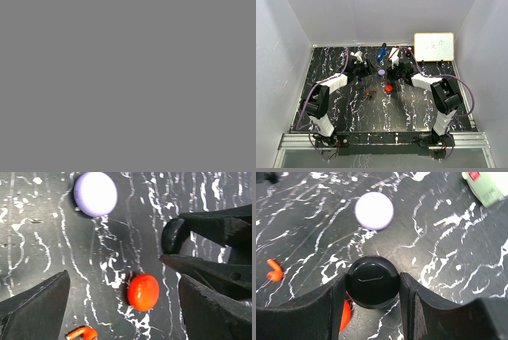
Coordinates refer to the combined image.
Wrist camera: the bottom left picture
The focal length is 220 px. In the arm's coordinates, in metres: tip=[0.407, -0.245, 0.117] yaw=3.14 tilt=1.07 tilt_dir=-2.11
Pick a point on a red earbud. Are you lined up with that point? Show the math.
Red earbud: pixel (82, 334)
Spot straight below the gripper: (58, 265)
Offset right in the picture ≈ 0.027 m
Offset up in the picture ≈ -0.079 m
Picture right, in the arm's axes = (cos(yaw), sin(yaw)) = (cos(3.14), sin(3.14)) = (-1.000, 0.002)
Picture up, in the arm's axes = (-sin(yaw), cos(yaw)) = (-0.002, -1.000)
Move = offset right * picture right + offset up * picture up = 0.027 * (-1.000, 0.002) + (-0.079) * (-0.002, -1.000) = (-0.027, 0.079) m
Goal = tip + move = (0.407, -0.245) + (-0.027, 0.079) = (0.380, -0.166) m
Distance to move = sqrt((-0.027)^2 + 0.079^2) = 0.083 m
Lined up (within 0.02 m)? 0.083 >= 0.02, so no
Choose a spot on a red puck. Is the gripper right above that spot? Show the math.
Red puck: pixel (143, 292)
Spot straight below the gripper: (58, 265)
Offset right in the picture ≈ 0.106 m
Offset up in the picture ≈ -0.039 m
Picture right, in the arm's axes = (cos(yaw), sin(yaw)) = (cos(3.14), sin(3.14)) = (-1.000, 0.002)
Picture up, in the arm's axes = (-sin(yaw), cos(yaw)) = (-0.002, -1.000)
Move = offset right * picture right + offset up * picture up = 0.106 * (-1.000, 0.002) + (-0.039) * (-0.002, -1.000) = (-0.106, 0.039) m
Goal = tip + move = (0.407, -0.245) + (-0.106, 0.039) = (0.301, -0.206) m
Distance to move = sqrt((-0.106)^2 + 0.039^2) = 0.113 m
Lined up (within 0.02 m)? 0.113 >= 0.02, so no
